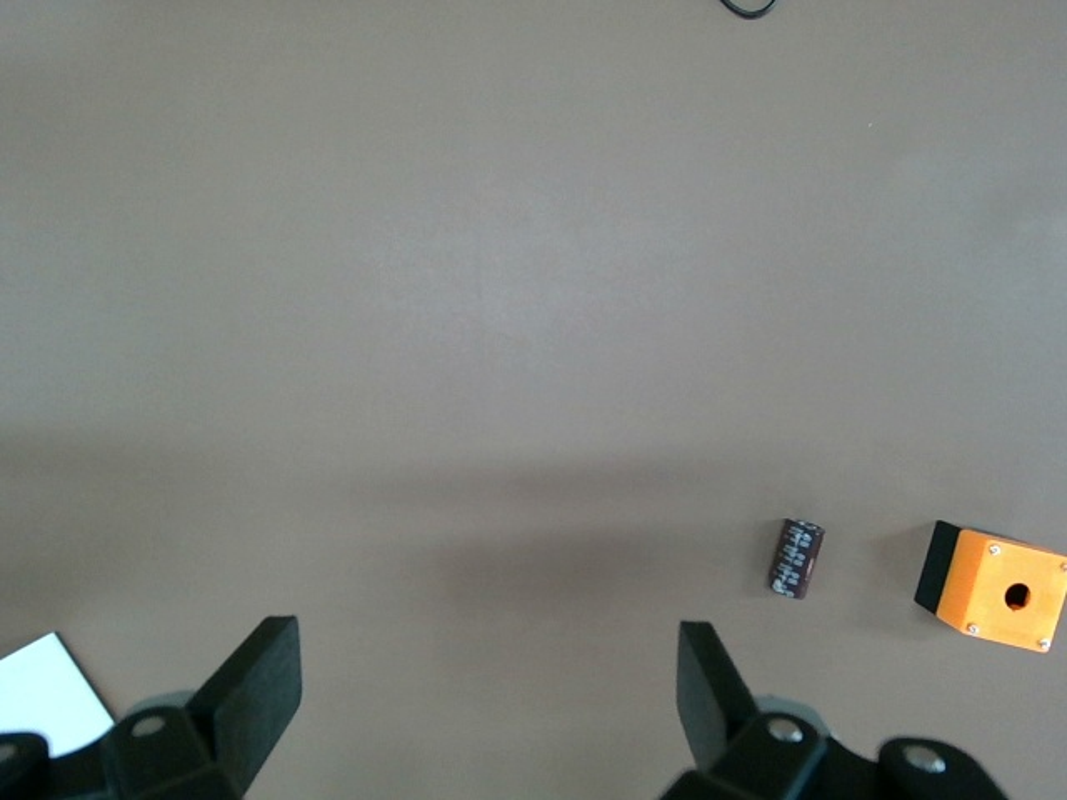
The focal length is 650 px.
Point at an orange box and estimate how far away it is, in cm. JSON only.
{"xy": [997, 587], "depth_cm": 50.0}
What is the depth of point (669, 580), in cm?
55.8
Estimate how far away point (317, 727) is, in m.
0.566
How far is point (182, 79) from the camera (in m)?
0.522
